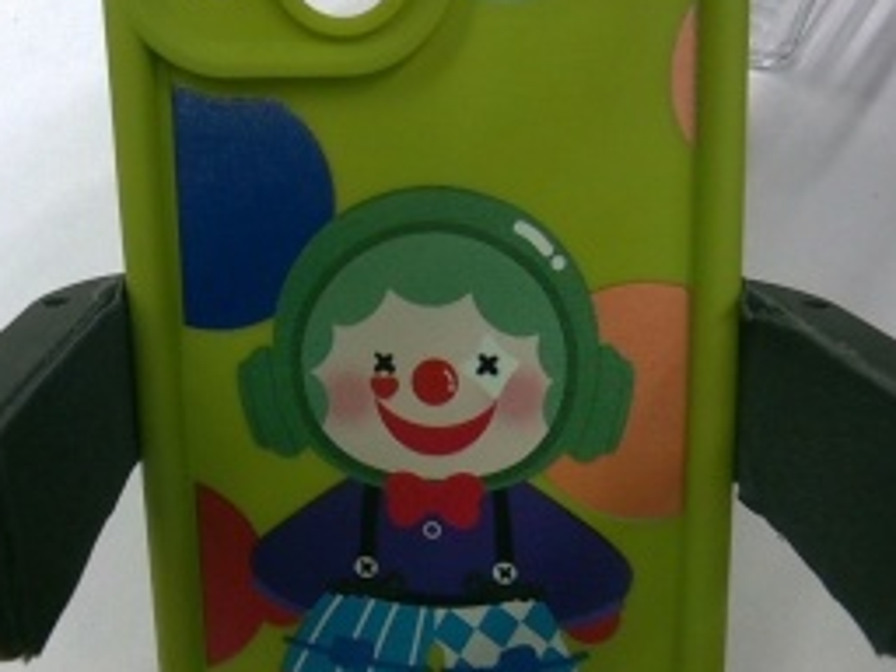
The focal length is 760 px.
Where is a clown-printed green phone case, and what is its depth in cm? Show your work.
Position in the image: (428, 33)
Edge pixels: (127, 266), (736, 266)
Apparent size = 736 − 127 = 609 px
Physical size ≈ 6.7 cm
Distance from the camera = focal length × physical size / apparent size = 760 × 6.7 / 609 = 8.4 cm
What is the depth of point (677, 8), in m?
0.082
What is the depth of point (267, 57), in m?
0.083
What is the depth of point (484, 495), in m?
0.087
